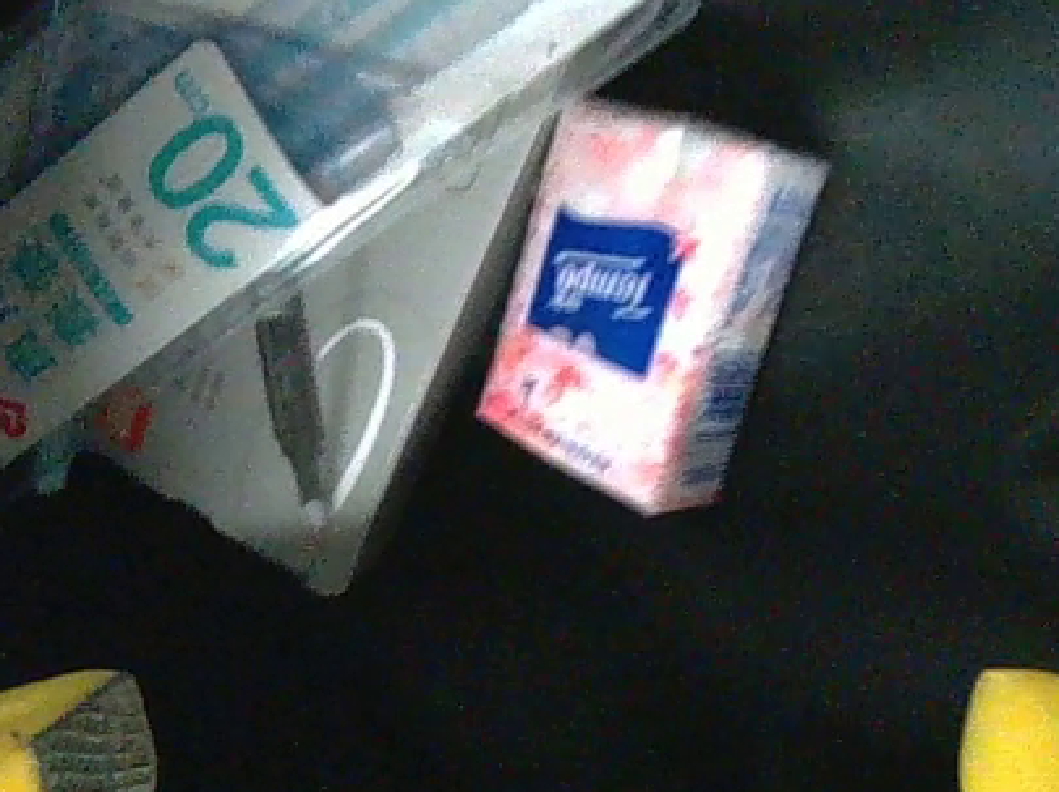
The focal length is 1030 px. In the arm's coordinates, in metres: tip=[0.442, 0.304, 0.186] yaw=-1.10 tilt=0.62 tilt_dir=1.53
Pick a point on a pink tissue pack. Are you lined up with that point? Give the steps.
Pink tissue pack: pixel (657, 301)
Going straight down, the gripper lands at: (901, 421)
Gap right in the picture ≈ -0.045 m
Gap up in the picture ≈ 0.024 m
Picture right, in the arm's axes = (cos(yaw), sin(yaw)) = (cos(-1.10), sin(-1.10)) = (0.454, -0.891)
Picture up, in the arm's axes = (-sin(yaw), cos(yaw)) = (0.891, 0.454)
Move = gap right · picture right + gap up · picture up = -0.045 · (0.454, -0.891) + 0.024 · (0.891, 0.454) = (0.001, 0.051) m
New position = tip + move = (0.442, 0.304) + (0.001, 0.051) = (0.443, 0.355) m
Length of the move = √(0.001² + 0.051²) = 0.051 m
Lined up (within 0.02 m)? 0.051 ≥ 0.02, so no
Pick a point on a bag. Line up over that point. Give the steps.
Bag: pixel (1023, 218)
Going straight down, the gripper lands at: (901, 421)
Gap right in the picture ≈ 0.020 m
Gap up in the picture ≈ 0.041 m
Picture right, in the arm's axes = (cos(yaw), sin(yaw)) = (cos(-1.10), sin(-1.10)) = (0.454, -0.891)
Picture up, in the arm's axes = (-sin(yaw), cos(yaw)) = (0.891, 0.454)
Move = gap right · picture right + gap up · picture up = 0.020 · (0.454, -0.891) + 0.041 · (0.891, 0.454) = (0.046, 0.001) m
New position = tip + move = (0.442, 0.304) + (0.046, 0.001) = (0.488, 0.305) m
Length of the move = √(0.046² + 0.001²) = 0.046 m
Lined up before moving (within 0.02 m)? 0.046 ≥ 0.02, so no
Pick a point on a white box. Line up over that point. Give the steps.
White box: pixel (299, 443)
Going straight down, the gripper lands at: (901, 421)
Gap right in the picture ≈ -0.136 m
Gap up in the picture ≈ -0.016 m
Picture right, in the arm's axes = (cos(yaw), sin(yaw)) = (cos(-1.10), sin(-1.10)) = (0.454, -0.891)
Picture up, in the arm's axes = (-sin(yaw), cos(yaw)) = (0.891, 0.454)
Move = gap right · picture right + gap up · picture up = -0.136 · (0.454, -0.891) + (-0.016) · (0.891, 0.454) = (-0.076, 0.114) m
New position = tip + move = (0.442, 0.304) + (-0.076, 0.114) = (0.366, 0.418) m
Length of the move = √((-0.076)² + 0.114²) = 0.137 m
Lined up before moving (within 0.02 m)? 0.137 ≥ 0.02, so no
